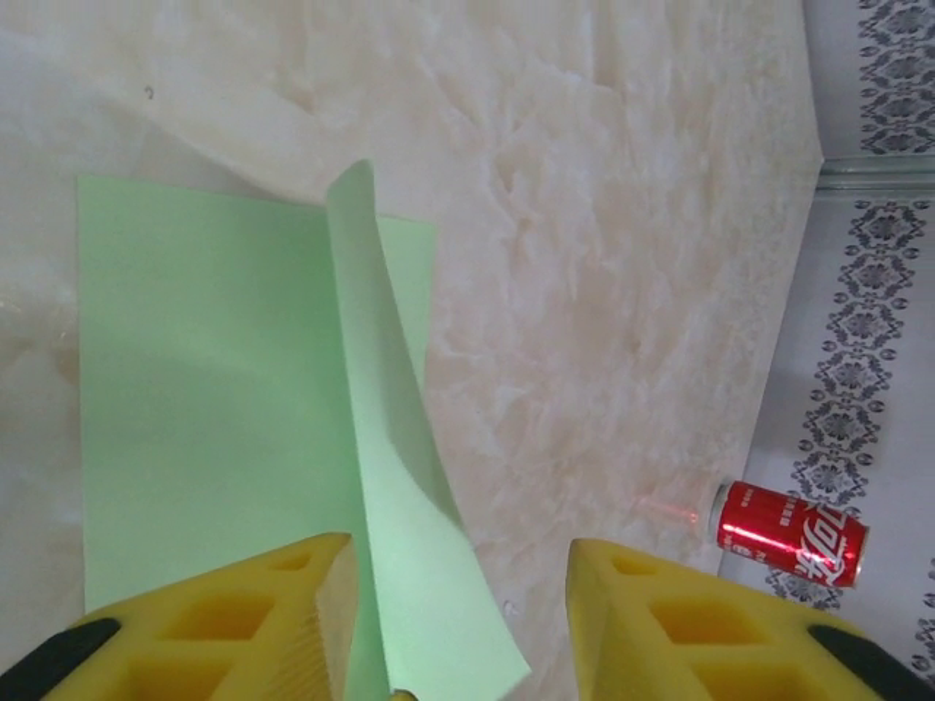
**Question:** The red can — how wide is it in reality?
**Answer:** ~6.2 centimetres

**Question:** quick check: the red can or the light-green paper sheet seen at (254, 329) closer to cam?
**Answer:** the light-green paper sheet

